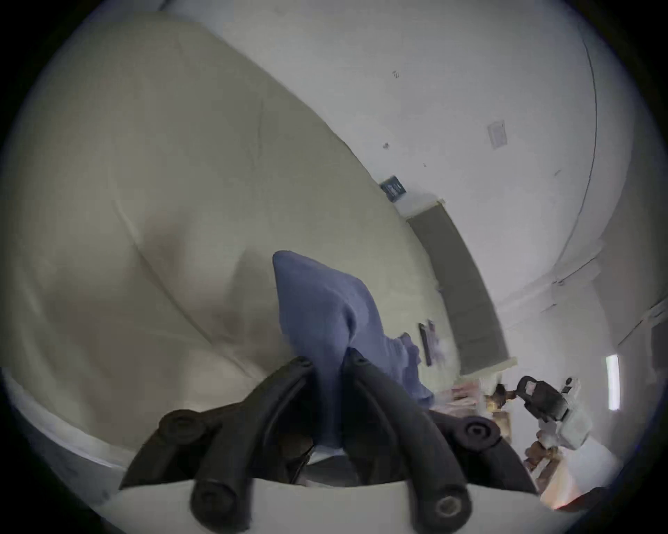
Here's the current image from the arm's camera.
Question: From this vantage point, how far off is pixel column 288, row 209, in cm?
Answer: 28.9 cm

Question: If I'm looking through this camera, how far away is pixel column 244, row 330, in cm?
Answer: 16.3 cm

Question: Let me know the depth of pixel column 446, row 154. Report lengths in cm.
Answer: 102.6 cm

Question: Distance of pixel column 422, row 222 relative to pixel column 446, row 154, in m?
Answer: 0.517 m

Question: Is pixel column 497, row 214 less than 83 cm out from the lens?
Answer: No

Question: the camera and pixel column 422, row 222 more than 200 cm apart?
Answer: No

